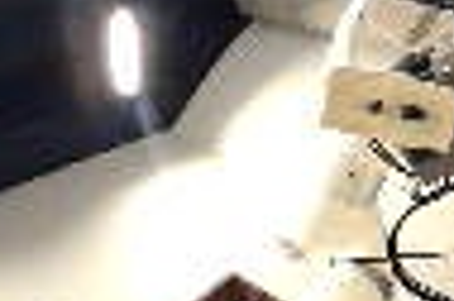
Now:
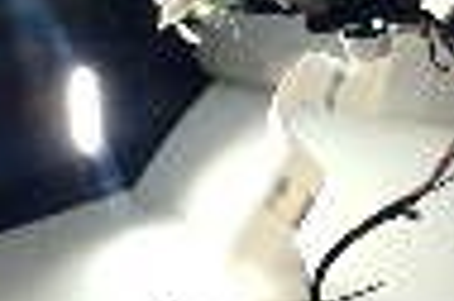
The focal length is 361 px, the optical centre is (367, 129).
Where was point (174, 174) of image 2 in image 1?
[214, 110]
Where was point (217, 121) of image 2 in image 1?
[255, 60]
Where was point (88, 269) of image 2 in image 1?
[128, 210]
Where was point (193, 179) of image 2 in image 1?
[233, 113]
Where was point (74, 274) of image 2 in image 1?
[114, 216]
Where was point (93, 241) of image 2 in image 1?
[132, 181]
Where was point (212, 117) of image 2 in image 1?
[250, 55]
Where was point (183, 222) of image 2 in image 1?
[224, 156]
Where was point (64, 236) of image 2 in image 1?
[103, 179]
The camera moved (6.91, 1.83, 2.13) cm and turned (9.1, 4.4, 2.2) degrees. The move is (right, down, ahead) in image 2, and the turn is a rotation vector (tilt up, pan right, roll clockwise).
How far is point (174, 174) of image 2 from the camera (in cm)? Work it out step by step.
Match in image 1: (214, 110)
Lens distortion: too large to triangulate
Depth ≈ 243.6 cm
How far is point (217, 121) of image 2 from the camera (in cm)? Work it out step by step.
Match in image 1: (255, 60)
Lens distortion: too large to triangulate
Depth ≈ 273.7 cm
